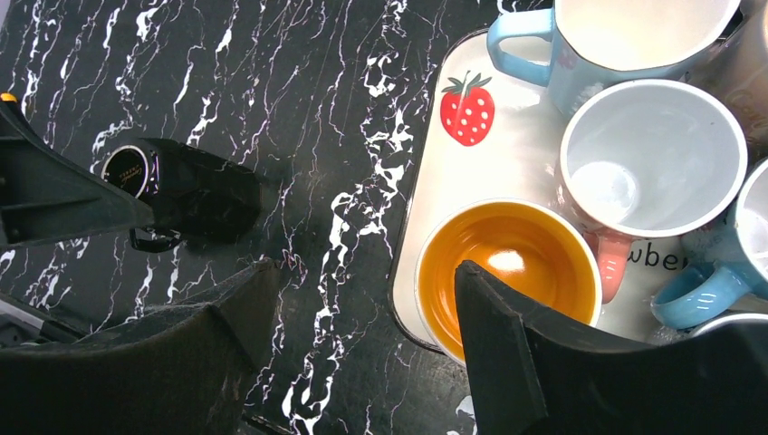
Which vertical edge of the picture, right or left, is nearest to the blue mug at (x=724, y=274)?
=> right
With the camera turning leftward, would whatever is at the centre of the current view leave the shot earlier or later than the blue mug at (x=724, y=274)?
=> later
